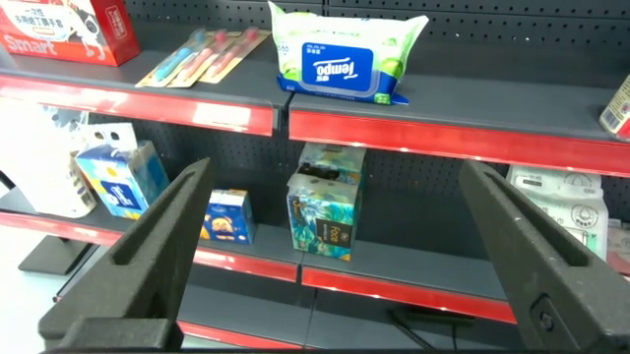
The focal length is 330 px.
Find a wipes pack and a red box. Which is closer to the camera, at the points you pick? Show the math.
Wipes pack: at (350, 60), depth ≈ 41.5 cm
Red box: at (59, 29), depth ≈ 51.6 cm
Compare the depths: 41.5 < 51.6
Answer: wipes pack
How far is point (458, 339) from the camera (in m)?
0.974
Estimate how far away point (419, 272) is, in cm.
71.1
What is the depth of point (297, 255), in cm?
73.1
